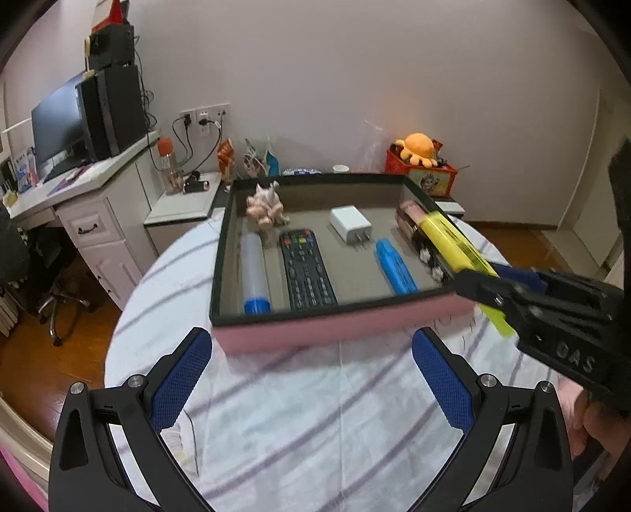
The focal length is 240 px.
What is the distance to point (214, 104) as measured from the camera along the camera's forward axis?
0.87m

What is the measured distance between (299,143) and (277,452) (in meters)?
1.15

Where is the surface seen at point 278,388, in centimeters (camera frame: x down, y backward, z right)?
(10.8, -18.2, -2.6)

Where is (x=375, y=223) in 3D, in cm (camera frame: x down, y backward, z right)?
(-5.4, -35.0, 9.8)

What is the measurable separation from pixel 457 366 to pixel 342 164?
1198 millimetres

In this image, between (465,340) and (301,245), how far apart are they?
8.59 inches

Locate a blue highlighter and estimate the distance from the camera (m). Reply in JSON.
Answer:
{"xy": [394, 266], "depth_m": 0.265}

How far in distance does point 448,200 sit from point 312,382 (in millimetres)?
1203

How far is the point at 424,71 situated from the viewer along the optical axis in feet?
2.70

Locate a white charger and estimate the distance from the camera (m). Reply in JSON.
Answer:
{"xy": [351, 225], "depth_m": 0.304}

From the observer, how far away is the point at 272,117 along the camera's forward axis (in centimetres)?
95.8

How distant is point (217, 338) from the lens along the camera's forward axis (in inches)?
7.13

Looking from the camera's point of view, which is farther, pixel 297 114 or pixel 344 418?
pixel 297 114

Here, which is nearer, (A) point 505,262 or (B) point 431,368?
(B) point 431,368

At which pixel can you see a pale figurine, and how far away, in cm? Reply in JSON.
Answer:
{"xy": [264, 205], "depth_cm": 29.6}

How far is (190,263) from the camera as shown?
28.0cm

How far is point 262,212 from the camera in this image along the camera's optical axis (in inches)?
11.51

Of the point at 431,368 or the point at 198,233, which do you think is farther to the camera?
the point at 198,233

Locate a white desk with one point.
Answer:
(79, 185)

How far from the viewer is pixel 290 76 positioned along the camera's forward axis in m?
0.84

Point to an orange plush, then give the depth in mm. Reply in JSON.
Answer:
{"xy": [418, 148], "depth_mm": 940}

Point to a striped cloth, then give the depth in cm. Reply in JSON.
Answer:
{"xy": [316, 425], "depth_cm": 15.9}

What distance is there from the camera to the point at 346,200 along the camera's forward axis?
0.37 metres
